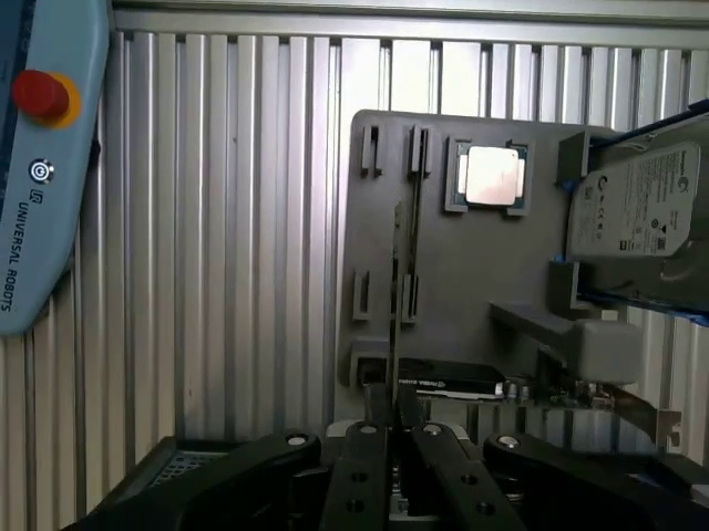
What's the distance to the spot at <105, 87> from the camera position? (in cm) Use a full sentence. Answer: The camera is separated from the spot at <105, 87> by 33.8 cm.
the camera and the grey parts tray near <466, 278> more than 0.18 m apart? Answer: yes
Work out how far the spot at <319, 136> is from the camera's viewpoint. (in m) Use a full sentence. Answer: From where the picture was taken, the spot at <319, 136> is about 0.342 m away.
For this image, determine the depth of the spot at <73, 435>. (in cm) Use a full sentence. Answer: Measured from the camera, the spot at <73, 435> is 34.6 cm away.
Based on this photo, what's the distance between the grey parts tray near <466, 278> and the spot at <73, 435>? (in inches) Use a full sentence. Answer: The distance separating the grey parts tray near <466, 278> and the spot at <73, 435> is roughly 13.3 in.
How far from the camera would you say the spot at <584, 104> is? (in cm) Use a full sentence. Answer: Seen from the camera, the spot at <584, 104> lies at a depth of 34.3 cm.
